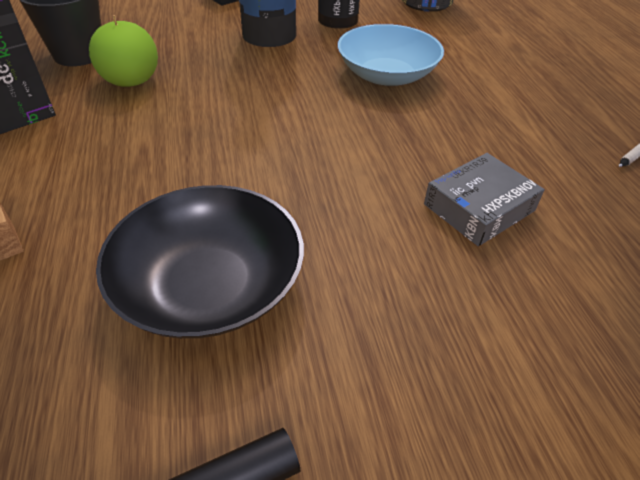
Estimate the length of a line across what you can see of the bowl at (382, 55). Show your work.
Real span ≈ 12.4 cm
Edge pixels: (341, 55), (443, 55)
Apparent span = 443 − 341 = 102 px
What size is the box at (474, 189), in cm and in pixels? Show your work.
Real span ≈ 7.2 cm
Edge pixels: (451, 171), (516, 221)
Apparent span = √((516 − 451)² + (221 − 171)²) = 82 px
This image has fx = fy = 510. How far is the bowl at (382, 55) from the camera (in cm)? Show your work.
Depth = focal length × real span ÷ apparent span = 510 × 12.4 ÷ 102 = 62.0 cm
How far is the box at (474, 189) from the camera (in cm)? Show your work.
Depth = focal length × real span ÷ apparent span = 510 × 7.2 ÷ 82 = 44.8 cm
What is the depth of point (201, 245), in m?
0.426
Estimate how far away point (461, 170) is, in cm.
46.7
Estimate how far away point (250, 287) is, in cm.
39.6
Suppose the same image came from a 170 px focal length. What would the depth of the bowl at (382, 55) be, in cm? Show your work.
Depth = focal length × real span ÷ apparent span = 170 × 12.4 ÷ 102 = 20.7 cm
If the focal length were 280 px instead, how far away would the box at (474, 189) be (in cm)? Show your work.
Depth = focal length × real span ÷ apparent span = 280 × 7.2 ÷ 82 = 24.6 cm
